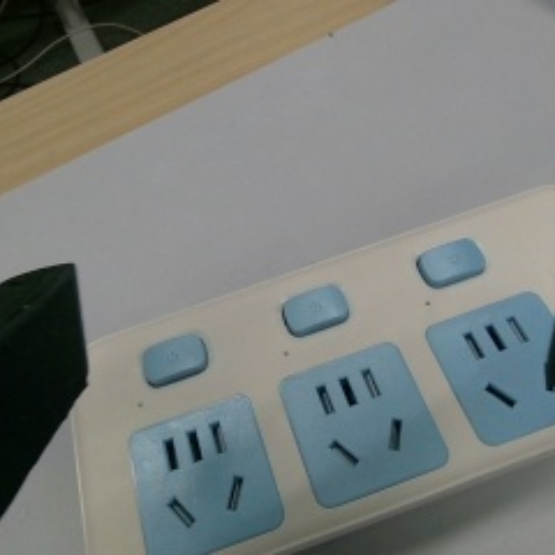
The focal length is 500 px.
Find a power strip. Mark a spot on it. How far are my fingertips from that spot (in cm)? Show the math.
Where the fingertips would meet: pixel (322, 311), depth: about 11.4 cm
Power strip: pixel (336, 394), depth: about 13.1 cm
Forward = object depth - fingertip depth = 13.1 - 11.4 = 1.7 cm
Right of the fingertips: about 0.5 cm
Down from the fingertips: about 2.3 cm
Straight-line distance = sqrt(forward^2 + right^2 + down^2) = sqrt(1.7^2 + 0.5^2 + 2.3^2) = 2.9 cm
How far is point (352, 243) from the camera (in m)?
0.187
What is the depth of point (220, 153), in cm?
21.8
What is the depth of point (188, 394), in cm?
13.6
